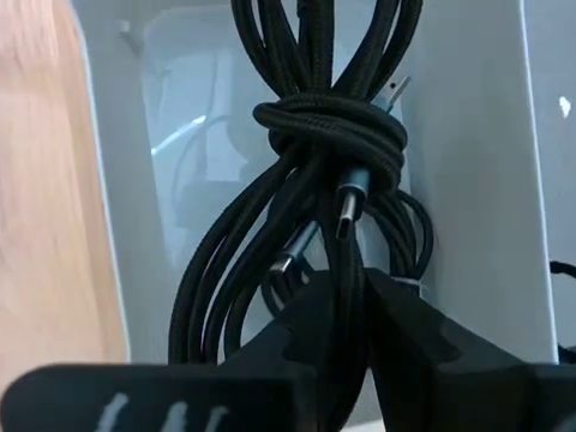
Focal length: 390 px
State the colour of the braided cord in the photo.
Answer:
The braided cord is black.
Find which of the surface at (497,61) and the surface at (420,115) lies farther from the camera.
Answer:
the surface at (420,115)
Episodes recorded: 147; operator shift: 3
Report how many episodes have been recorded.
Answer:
147 episodes
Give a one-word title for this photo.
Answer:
Cables
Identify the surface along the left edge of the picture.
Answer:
It is a light wood-look surface.
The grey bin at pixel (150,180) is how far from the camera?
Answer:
7.0 inches
